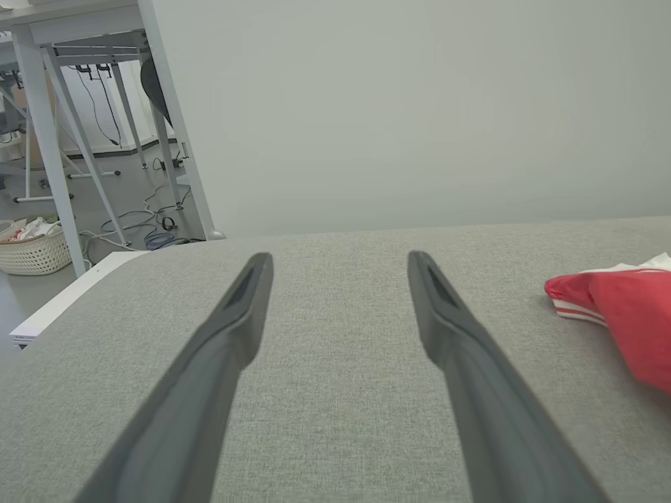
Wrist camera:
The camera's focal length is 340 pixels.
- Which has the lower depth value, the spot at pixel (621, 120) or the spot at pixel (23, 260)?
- The spot at pixel (621, 120)
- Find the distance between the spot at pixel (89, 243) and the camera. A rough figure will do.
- Approx. 1370mm
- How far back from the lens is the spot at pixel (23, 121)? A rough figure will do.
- Approx. 1929mm
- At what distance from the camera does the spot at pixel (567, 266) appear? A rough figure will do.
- Approx. 357mm
